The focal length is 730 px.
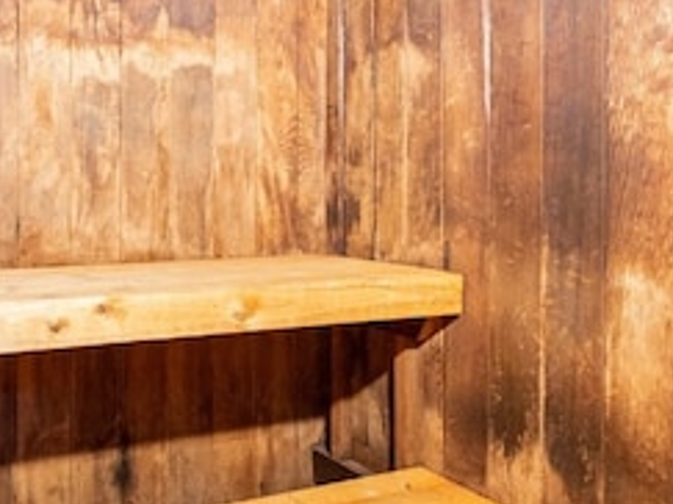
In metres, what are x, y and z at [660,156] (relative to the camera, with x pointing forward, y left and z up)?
(1.40, -0.52, 0.17)

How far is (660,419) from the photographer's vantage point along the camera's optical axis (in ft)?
4.70

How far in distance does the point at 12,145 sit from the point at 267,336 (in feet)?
2.91

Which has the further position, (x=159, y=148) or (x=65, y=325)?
(x=159, y=148)

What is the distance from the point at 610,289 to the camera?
149 centimetres

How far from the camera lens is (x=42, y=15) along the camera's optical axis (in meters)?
1.63

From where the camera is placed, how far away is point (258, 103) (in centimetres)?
201

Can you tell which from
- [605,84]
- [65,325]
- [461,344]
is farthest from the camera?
[461,344]

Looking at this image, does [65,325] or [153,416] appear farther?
[153,416]

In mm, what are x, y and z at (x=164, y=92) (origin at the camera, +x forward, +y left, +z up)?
(1840, 455, 418)

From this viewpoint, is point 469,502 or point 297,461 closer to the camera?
point 469,502

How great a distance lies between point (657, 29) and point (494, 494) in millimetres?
988

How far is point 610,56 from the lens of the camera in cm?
145

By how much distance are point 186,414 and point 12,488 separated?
485mm

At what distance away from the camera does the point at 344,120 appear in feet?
6.75

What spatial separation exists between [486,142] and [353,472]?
94 cm

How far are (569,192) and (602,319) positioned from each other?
0.24 meters

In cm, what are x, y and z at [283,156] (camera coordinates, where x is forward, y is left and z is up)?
(206, 16, 27)

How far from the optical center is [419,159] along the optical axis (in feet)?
6.04

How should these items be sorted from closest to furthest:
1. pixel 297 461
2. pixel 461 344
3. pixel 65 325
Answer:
pixel 65 325, pixel 461 344, pixel 297 461

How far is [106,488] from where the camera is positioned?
1826 millimetres

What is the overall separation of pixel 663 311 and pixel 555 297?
208 mm

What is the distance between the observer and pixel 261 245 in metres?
2.05
